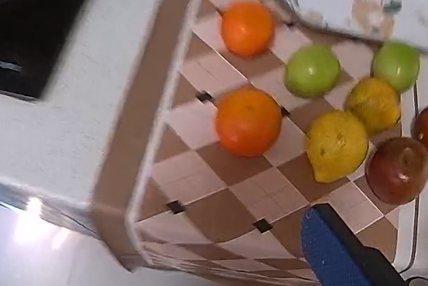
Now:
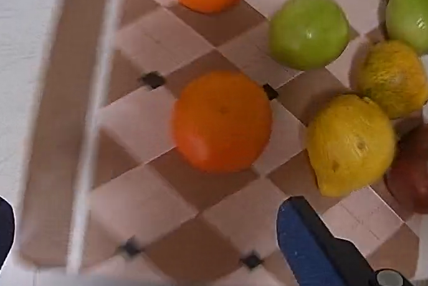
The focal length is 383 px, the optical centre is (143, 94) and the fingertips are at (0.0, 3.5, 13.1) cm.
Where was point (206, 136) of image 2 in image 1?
[235, 126]
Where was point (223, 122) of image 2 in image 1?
[247, 115]
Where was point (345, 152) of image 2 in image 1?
[328, 141]
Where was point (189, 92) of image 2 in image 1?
[226, 100]
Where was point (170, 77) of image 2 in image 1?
[215, 95]
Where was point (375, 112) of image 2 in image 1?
[352, 119]
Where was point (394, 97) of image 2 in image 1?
[370, 113]
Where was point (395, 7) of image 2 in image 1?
[379, 58]
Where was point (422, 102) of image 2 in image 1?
[394, 119]
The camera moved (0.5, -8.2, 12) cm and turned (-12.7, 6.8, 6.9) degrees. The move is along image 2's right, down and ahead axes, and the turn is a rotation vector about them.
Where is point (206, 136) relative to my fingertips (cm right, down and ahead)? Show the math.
Match in image 1: (235, 126)
Lens distortion: small
Without the rotation = (235, 126) rotated by (12.7, -6.8, -6.9) degrees = (187, 33)
Disparity in y = 33 - 136 = -103 px
Pixels from centre = 33 - 94 = -61 px
Depth = (focal length × move down - pixels from centre × move ahead) / disparity = (383 × (-8.2) - (-61) × 12) / (-103) = (-3140.6 - (-732)) / (-103) = -2408.6 / (-103) = 23.4 cm
Right of the camera = (x - centre x) × depth / focal length = (206 - 143) × 23.4 / 383 = 3.8 cm
Down from the camera = (y - centre y) × depth / focal length = (136 - 94) × 23.4 / 383 = 2.6 cm
Offset = (right, down, depth) - fingertips = (3.8, 2.6, 23.4) - (0.0, 3.5, 13.1) = (3.8, -0.9, 10.3) cm
Is that point where the fingertips would close? no
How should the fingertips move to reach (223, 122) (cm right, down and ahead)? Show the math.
Match in image 1: (247, 115)
Lens distortion: small
Without the rotation = (247, 115) rotated by (12.7, -6.8, -6.9) degrees = (197, 20)
Disparity in y = 20 - 122 = -102 px
Pixels from centre = 20 - 94 = -74 px
Depth = (focal length × move down - pixels from centre × move ahead) / disparity = (383 × (-8.2) - (-74) × 12) / (-102) = (-3140.6 - (-888)) / (-102) = -2252.6 / (-102) = 22.1 cm
Right of the camera = (x - centre x) × depth / focal length = (223 - 143) × 22.1 / 383 = 4.6 cm
Down from the camera = (y - centre y) × depth / focal length = (122 - 94) × 22.1 / 383 = 1.6 cm
Offset = (right, down, depth) - fingertips = (4.6, 1.6, 22.1) - (0.0, 3.5, 13.1) = (4.6, -1.9, 9.0) cm
Is that point where the fingertips would close? no
